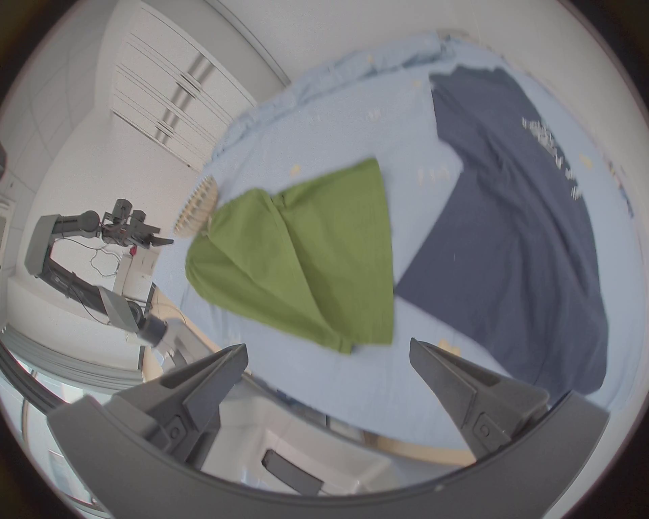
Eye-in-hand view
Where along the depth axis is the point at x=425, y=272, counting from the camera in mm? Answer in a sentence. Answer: That's 184 mm.
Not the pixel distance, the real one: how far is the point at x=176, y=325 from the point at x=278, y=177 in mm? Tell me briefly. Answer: Somewhere around 514 mm.
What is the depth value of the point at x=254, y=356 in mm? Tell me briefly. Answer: Roughly 262 mm.
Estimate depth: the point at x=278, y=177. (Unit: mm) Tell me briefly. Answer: Maybe 421 mm.
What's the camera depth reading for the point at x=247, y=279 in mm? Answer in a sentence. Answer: It's 302 mm away.
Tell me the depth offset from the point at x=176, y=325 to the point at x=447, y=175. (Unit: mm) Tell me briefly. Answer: Roughly -193 mm.
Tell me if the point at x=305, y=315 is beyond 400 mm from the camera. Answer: No
